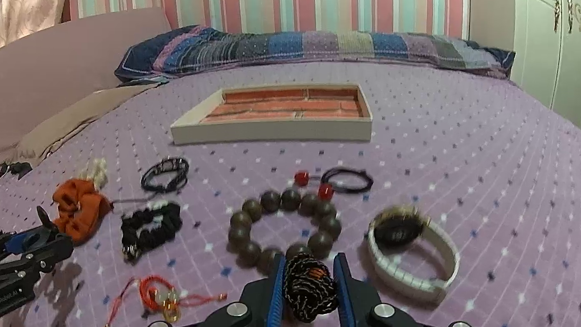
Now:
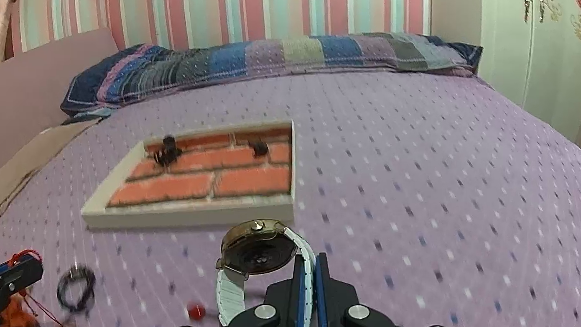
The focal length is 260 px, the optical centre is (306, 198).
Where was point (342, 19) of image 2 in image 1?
[387, 19]
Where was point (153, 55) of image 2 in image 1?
[208, 35]
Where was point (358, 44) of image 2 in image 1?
[404, 40]
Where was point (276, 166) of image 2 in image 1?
[348, 112]
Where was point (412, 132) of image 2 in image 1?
[453, 106]
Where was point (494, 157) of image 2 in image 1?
[519, 130]
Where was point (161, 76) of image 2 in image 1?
[221, 52]
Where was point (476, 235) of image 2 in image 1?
[506, 165]
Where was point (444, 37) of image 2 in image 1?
[481, 42]
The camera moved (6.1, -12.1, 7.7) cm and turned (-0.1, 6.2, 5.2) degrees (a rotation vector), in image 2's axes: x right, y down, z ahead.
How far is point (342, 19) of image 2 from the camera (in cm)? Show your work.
Same point in image 1: (387, 19)
Lens distortion: too large to triangulate
Estimated depth ~ 135.8 cm
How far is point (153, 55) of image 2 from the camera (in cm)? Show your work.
Same point in image 1: (208, 35)
Lens distortion: too large to triangulate
Estimated depth ~ 120.8 cm
